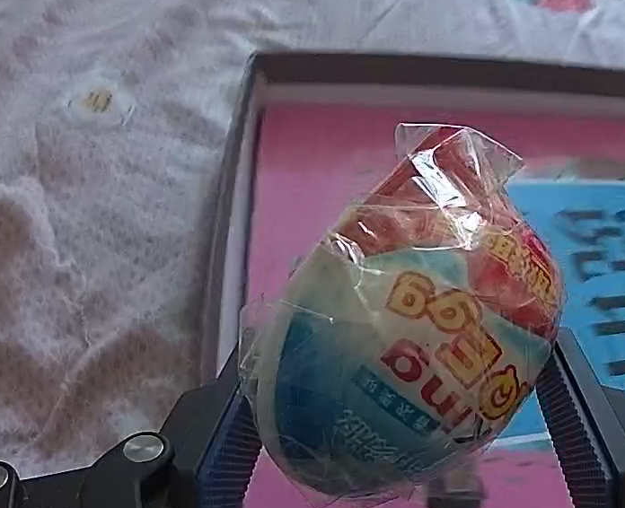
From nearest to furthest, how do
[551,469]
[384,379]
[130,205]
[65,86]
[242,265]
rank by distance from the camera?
[384,379] → [551,469] → [242,265] → [130,205] → [65,86]

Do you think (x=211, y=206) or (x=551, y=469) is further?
(x=211, y=206)

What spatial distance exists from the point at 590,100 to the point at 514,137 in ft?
0.176

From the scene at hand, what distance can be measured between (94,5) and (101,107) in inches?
3.95

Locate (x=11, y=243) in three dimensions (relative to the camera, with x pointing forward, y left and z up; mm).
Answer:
(193, 118, 1)

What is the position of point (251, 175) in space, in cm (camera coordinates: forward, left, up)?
(22.4, 2.5, 3.1)

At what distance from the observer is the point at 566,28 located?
1.053 feet

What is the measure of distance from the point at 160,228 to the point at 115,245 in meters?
0.019

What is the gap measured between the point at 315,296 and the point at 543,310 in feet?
0.125

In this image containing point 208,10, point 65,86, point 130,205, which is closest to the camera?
point 130,205

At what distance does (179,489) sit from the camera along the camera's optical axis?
0.243 ft

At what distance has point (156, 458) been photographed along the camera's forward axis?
77 mm

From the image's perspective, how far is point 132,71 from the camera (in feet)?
0.843

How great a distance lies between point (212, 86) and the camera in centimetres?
26.3

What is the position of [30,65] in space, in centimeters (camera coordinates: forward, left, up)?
(25.4, 15.3, 9.2)

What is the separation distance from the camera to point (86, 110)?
0.769 feet

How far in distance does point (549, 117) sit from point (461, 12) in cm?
11.1

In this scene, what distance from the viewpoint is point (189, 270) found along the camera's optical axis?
0.200m

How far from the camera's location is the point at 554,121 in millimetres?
254

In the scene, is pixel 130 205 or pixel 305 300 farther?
pixel 130 205

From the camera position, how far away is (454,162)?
0.105 metres

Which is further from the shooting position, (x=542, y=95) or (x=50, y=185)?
(x=542, y=95)

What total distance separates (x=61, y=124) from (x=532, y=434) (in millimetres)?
224
